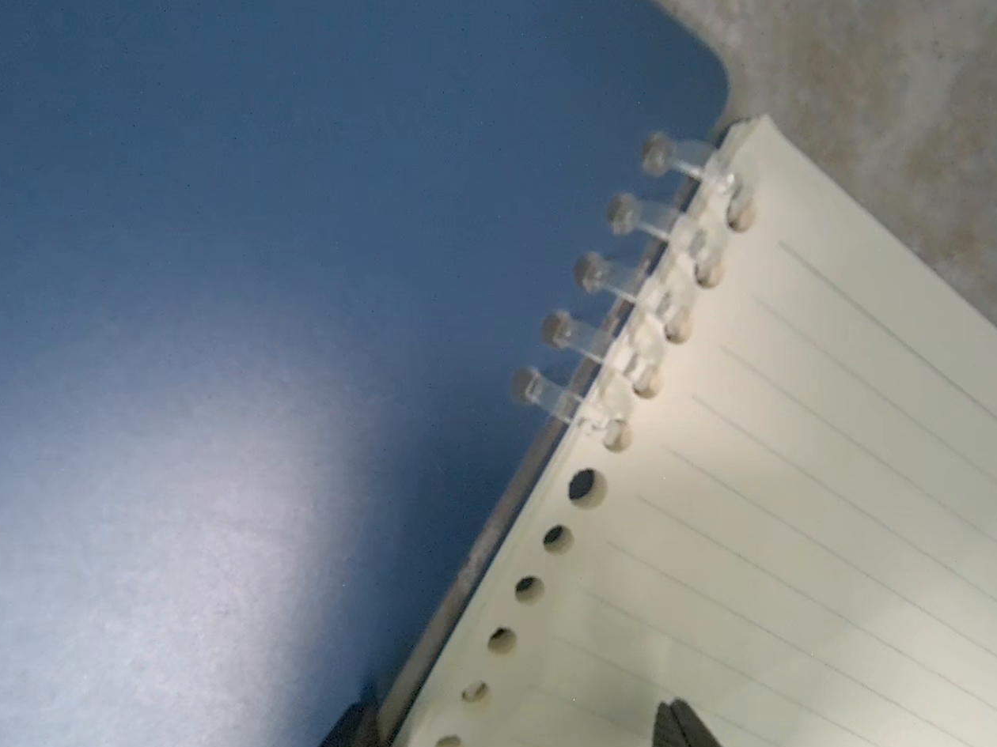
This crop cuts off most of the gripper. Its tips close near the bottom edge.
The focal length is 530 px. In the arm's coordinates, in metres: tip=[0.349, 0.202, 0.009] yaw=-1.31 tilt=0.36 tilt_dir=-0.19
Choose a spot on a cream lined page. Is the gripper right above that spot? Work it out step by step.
Cream lined page: at (888, 537)
Where the gripper would land: (504, 719)
Offset right in the picture ~ 0.080 m
Offset up in the picture ~ 0.028 m
Picture right, in the arm's axes = (cos(yaw), sin(yaw)) = (cos(-1.31), sin(-1.31)) = (0.258, -0.966)
Picture up, in the arm's axes = (-sin(yaw), cos(yaw)) = (0.966, 0.258)
Move = offset right * picture right + offset up * picture up = 0.080 * (0.258, -0.966) + 0.028 * (0.966, 0.258) = (0.048, -0.070) m
New position = tip + move = (0.349, 0.202) + (0.048, -0.070) = (0.397, 0.132) m
Length of the move = sqrt(0.048**2 + (-0.070)**2) = 0.085 m
Lined up (within 0.02 m)? 0.085 >= 0.02, so no
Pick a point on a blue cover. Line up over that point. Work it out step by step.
Blue cover: at (148, 375)
Where the gripper would land: (504, 719)
Offset right in the picture ~ -0.057 m
Offset up in the picture ~ 0.060 m
Picture right, in the arm's axes = (cos(yaw), sin(yaw)) = (cos(-1.31), sin(-1.31)) = (0.258, -0.966)
Picture up, in the arm's axes = (-sin(yaw), cos(yaw)) = (0.966, 0.258)
Move = offset right * picture right + offset up * picture up = -0.057 * (0.258, -0.966) + 0.060 * (0.966, 0.258) = (0.043, 0.071) m
New position = tip + move = (0.349, 0.202) + (0.043, 0.071) = (0.392, 0.273) m
Length of the move = sqrt(0.043**2 + 0.071**2) = 0.083 m
Lined up before the move (within 0.02 m)? 0.083 >= 0.02, so no
